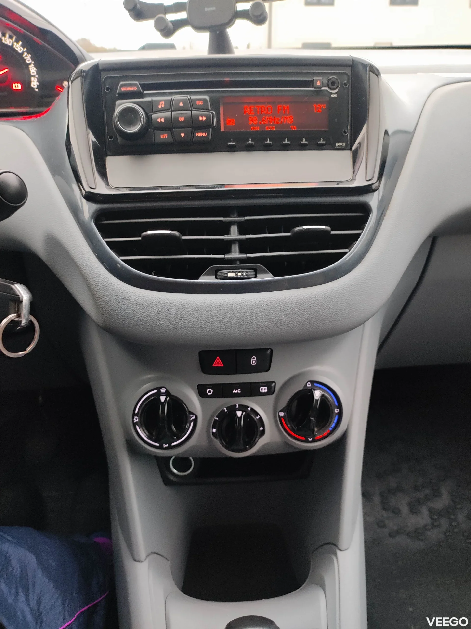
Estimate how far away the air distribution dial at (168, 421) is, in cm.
39.6
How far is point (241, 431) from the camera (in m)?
0.387
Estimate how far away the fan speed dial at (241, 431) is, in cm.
39.8
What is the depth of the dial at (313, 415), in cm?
39.9
